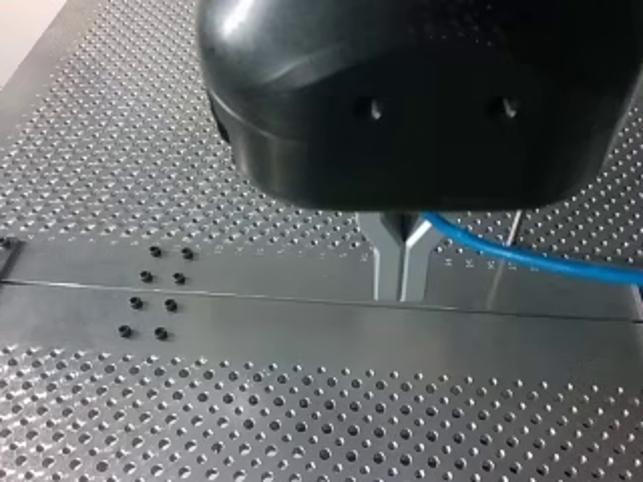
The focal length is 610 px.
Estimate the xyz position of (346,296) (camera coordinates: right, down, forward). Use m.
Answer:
(0.023, 0.050, 0.547)

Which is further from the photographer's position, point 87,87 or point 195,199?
point 87,87

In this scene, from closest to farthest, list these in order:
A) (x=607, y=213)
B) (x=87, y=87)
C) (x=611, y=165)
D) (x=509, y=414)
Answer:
(x=509, y=414) < (x=607, y=213) < (x=611, y=165) < (x=87, y=87)

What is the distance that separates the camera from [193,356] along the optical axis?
0.510 m

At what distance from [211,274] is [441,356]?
0.724 feet

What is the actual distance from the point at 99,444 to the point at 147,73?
490 mm

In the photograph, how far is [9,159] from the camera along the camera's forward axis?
68.1 centimetres

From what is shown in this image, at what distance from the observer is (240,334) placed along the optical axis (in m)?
0.522

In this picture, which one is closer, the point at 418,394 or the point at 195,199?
the point at 418,394

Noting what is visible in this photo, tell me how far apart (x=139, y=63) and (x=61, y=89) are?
0.100 m

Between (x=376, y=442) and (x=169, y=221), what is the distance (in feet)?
0.991

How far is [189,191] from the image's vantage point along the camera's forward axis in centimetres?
64.3

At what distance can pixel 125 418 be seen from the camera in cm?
47.4

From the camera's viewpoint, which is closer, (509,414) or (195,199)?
(509,414)

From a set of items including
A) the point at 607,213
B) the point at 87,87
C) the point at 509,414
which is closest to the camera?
the point at 509,414

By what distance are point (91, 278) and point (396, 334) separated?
28.2 cm

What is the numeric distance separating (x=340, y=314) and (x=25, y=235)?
31.6 centimetres

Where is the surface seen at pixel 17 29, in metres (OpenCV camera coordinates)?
(-0.839, -0.585, 1.760)

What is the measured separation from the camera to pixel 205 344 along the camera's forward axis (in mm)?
517

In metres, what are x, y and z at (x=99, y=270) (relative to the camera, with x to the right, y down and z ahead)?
(-0.204, 0.027, 0.574)

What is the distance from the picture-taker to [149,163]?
0.674 m

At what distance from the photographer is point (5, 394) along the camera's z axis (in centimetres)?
49.1

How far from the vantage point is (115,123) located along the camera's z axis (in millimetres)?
722
